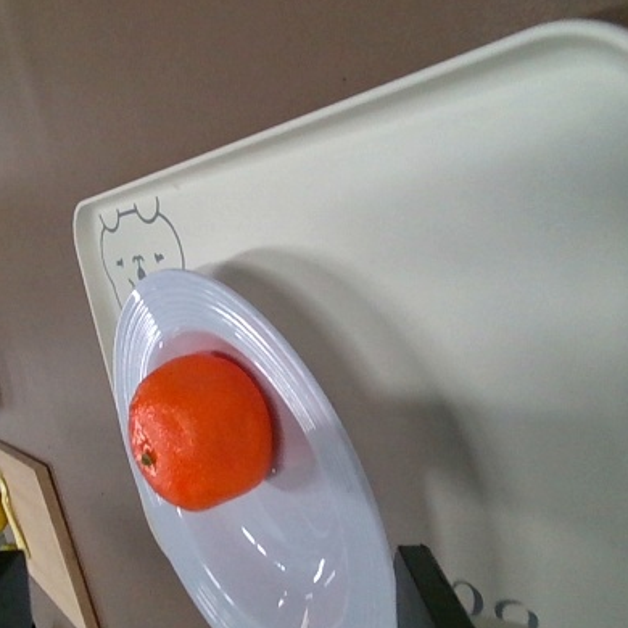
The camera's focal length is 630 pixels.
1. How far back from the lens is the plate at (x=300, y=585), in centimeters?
33.5
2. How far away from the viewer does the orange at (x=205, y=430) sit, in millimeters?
270
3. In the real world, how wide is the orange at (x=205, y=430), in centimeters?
6.8
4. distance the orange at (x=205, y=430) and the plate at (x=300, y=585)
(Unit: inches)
4.9
